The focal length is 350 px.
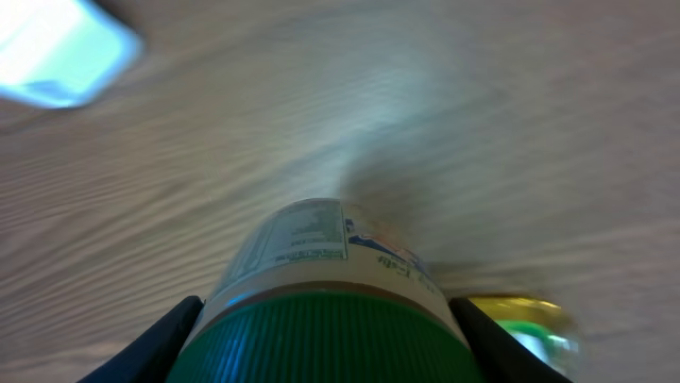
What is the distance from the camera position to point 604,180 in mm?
245

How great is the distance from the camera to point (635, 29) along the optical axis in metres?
0.236

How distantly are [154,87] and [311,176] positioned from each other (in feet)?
0.504

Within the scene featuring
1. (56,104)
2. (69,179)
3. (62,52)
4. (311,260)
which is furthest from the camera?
(69,179)

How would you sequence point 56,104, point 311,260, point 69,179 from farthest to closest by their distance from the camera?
point 69,179
point 56,104
point 311,260

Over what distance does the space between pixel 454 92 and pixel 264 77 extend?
5.81 inches

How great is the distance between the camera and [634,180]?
242mm

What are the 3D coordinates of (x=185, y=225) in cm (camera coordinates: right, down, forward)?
(-12.8, 3.0, 29.1)

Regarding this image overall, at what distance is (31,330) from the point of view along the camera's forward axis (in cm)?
31.9

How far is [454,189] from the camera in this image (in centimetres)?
26.0

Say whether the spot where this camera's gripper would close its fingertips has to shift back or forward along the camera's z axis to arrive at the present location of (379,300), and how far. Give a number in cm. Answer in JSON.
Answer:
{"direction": "back", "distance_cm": 2.9}

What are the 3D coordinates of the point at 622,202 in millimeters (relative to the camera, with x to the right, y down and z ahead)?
(204, 9, 244)

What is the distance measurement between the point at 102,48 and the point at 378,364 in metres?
0.305

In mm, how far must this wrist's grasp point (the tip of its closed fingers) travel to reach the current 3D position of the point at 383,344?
39

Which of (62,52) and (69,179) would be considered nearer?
(62,52)

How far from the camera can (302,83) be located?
0.887 ft

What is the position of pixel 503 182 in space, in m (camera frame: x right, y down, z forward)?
(0.123, -0.006, 0.254)

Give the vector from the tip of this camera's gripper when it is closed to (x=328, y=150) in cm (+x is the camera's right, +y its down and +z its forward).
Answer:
(-0.6, -6.6, 17.6)

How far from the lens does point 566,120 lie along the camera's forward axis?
246mm

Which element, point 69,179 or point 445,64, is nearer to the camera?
point 445,64

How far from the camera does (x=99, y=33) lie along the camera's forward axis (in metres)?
0.246

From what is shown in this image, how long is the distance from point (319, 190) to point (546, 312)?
19.4 cm

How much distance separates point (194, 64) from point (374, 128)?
157 mm

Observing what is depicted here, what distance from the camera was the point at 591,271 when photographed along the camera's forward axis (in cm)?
25.0

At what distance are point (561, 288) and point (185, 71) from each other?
0.340 metres

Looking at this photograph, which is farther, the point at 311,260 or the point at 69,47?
the point at 69,47

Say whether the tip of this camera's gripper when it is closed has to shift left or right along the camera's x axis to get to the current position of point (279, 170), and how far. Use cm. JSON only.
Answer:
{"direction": "left", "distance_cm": 4.5}
